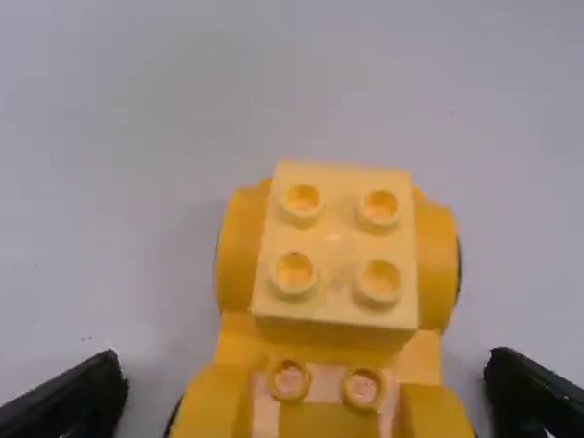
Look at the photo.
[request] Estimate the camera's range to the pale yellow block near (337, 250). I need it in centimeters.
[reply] 8 cm
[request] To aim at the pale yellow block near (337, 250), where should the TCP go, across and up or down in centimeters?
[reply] right 1 cm, then up 4 cm
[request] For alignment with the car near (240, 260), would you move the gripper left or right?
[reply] left
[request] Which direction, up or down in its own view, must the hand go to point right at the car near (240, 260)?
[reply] up
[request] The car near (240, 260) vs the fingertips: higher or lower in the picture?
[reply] higher
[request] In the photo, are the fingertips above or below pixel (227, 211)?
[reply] below
